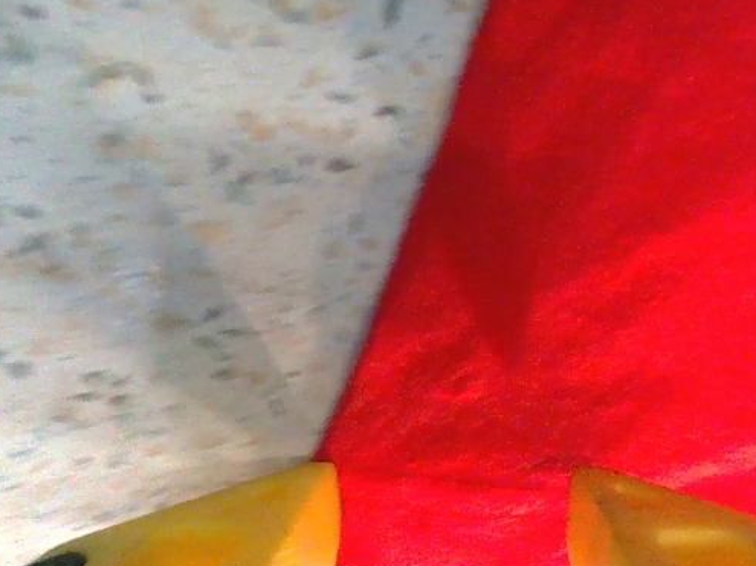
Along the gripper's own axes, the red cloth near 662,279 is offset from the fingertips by 1.2 in to the right, 1.4 in up and 0.3 in forward.
